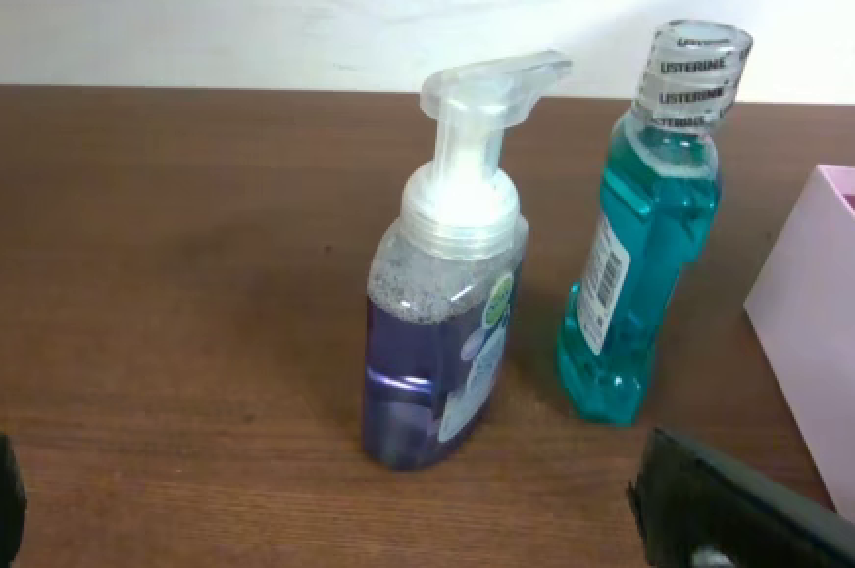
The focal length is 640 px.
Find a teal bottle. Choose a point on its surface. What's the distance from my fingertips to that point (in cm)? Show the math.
Where the fingertips would meet: pixel (330, 465), depth: about 9.5 cm
Teal bottle: pixel (661, 171), depth: about 23.3 cm
Ahead = object depth - fingertip depth = 23.3 - 9.5 = 13.8 cm
Right of the fingertips: about 12.0 cm
Down from the fingertips: about -5.9 cm
Straight-line distance = sqrt(ahead^2 + right^2 + down^2) = sqrt(13.8^2 + 12.0^2 + (-5.9)^2) = 19.2 cm
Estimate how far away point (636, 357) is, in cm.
27.4
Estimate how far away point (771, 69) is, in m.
0.572
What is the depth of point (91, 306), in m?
0.363
